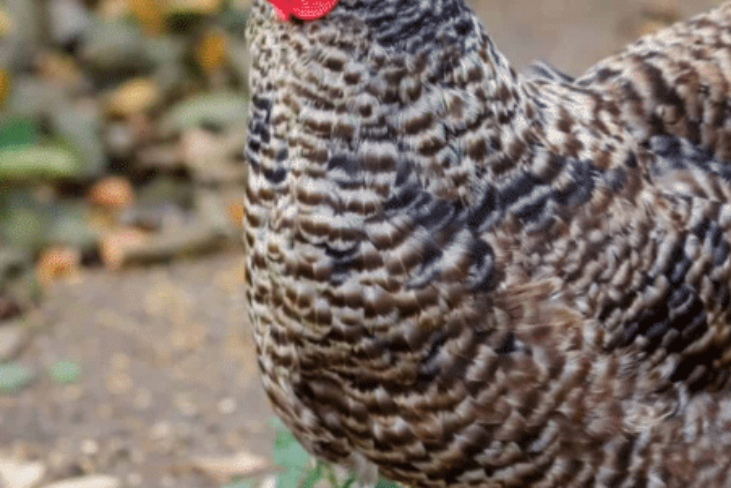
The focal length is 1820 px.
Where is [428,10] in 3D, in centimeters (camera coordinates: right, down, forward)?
(10, -36, 281)

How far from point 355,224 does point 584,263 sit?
1.26 feet

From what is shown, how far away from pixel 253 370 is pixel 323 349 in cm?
177

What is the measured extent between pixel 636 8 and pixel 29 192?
2109 millimetres

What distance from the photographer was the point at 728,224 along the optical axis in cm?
306

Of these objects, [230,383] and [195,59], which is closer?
[230,383]

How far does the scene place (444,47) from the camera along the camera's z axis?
111 inches

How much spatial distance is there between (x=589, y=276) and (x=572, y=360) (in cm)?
14

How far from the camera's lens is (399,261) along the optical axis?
2794 mm

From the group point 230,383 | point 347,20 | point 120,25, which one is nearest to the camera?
point 347,20

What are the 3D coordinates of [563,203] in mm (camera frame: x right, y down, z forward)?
(319, -66, 2922)

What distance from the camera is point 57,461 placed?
4269 mm

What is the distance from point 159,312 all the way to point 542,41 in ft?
5.64

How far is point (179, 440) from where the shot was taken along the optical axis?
4.34 meters

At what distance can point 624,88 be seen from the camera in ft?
10.6

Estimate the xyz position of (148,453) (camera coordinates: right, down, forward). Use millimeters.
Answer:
(-501, 486, 4292)

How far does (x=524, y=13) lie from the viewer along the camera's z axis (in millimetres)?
6120

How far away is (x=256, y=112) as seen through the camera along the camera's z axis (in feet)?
9.77

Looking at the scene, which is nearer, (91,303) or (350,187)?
(350,187)

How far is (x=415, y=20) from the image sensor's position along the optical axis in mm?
2793

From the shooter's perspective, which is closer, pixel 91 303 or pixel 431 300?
pixel 431 300

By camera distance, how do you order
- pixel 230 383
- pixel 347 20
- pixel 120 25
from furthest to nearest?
pixel 120 25 → pixel 230 383 → pixel 347 20

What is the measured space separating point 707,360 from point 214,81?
3.04 m
